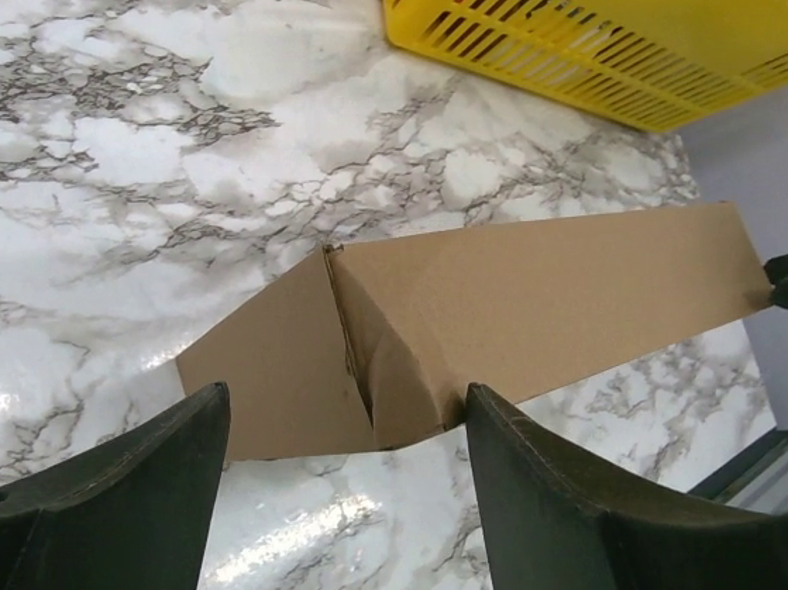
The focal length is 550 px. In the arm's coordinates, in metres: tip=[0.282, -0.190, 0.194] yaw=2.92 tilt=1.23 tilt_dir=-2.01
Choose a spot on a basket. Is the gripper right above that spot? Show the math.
Basket: at (592, 47)
Where the gripper would land: (181, 444)
Error right in the picture ≈ 0.278 m
Error up in the picture ≈ 0.327 m
Picture right, in the arm's axes = (cos(yaw), sin(yaw)) = (cos(2.92), sin(2.92)) = (-0.976, 0.220)
Picture up, in the arm's axes = (-sin(yaw), cos(yaw)) = (-0.220, -0.976)
Move = error right · picture right + error up · picture up = 0.278 · (-0.976, 0.220) + 0.327 · (-0.220, -0.976) = (-0.343, -0.258) m
Goal = tip + move = (0.282, -0.190) + (-0.343, -0.258) = (-0.061, -0.448) m
Distance to move = √((-0.343)² + (-0.258)²) = 0.429 m
Lined up (within 0.02 m)? 0.429 ≥ 0.02, so no
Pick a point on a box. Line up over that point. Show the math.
Box: at (534, 307)
Where the gripper would land: (181, 444)
Error right in the picture ≈ 0.065 m
Error up in the picture ≈ 0.034 m
Picture right, in the arm's axes = (cos(yaw), sin(yaw)) = (cos(2.92), sin(2.92)) = (-0.976, 0.220)
Picture up, in the arm's axes = (-sin(yaw), cos(yaw)) = (-0.220, -0.976)
Move = error right · picture right + error up · picture up = 0.065 · (-0.976, 0.220) + 0.034 · (-0.220, -0.976) = (-0.071, -0.019) m
Goal = tip + move = (0.282, -0.190) + (-0.071, -0.019) = (0.211, -0.209) m
Distance to move = √((-0.071)² + (-0.019)²) = 0.073 m
Already lined up (within 0.02 m)? 0.073 ≥ 0.02, so no
